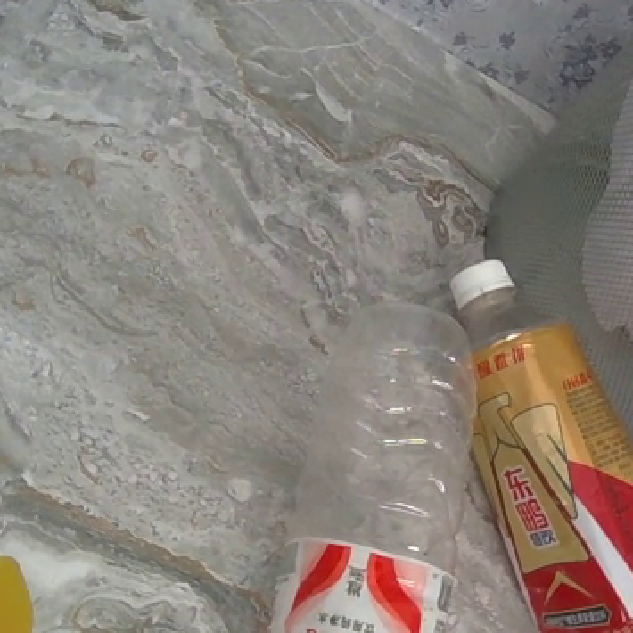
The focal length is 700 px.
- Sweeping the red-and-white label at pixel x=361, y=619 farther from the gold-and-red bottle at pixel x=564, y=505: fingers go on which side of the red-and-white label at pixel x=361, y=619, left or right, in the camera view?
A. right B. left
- A.
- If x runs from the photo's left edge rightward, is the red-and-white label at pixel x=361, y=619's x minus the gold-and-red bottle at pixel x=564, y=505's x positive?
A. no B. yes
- A.
